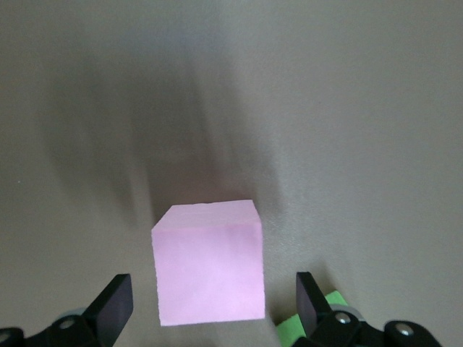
True or false: from the camera, it is false that the green block at (290, 330) is left of the pink block at (206, 243)?
True.
Which side of the green block at (290, 330) would I tap, right or left as seen in the image, to move it closer to the pink block at (206, 243)?
Right.
